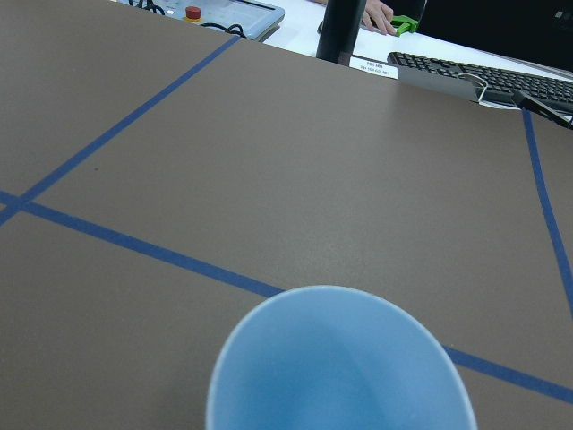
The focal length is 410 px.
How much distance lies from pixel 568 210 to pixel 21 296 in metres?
0.425

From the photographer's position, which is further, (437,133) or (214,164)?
(437,133)

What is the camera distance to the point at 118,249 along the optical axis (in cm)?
25.5

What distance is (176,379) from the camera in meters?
0.205

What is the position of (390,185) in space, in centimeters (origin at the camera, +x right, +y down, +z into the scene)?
(8.8, -2.3, 35.1)

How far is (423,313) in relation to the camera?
0.856 ft

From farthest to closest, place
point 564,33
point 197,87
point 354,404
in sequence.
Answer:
point 564,33 → point 197,87 → point 354,404

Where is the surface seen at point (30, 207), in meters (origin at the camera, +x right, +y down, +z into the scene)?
(-0.166, -0.004, 0.267)

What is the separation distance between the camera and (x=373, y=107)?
444 mm

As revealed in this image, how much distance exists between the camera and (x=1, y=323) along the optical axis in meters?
0.209

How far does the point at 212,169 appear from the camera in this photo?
1.067ft

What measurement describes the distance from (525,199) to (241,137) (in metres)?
0.260

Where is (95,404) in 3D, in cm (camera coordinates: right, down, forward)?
(-8.9, 8.8, 19.1)

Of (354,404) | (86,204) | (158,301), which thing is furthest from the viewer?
(86,204)

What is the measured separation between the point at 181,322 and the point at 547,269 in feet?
0.880

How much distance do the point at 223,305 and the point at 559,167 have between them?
378mm

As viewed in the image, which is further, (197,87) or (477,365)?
(197,87)

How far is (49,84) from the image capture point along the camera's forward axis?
1.219 feet

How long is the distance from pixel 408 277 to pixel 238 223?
122 mm

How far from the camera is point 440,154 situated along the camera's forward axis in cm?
40.1

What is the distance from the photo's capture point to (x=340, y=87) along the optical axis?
466 millimetres

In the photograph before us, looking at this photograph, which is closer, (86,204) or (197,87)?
(86,204)

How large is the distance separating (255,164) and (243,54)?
20.9cm
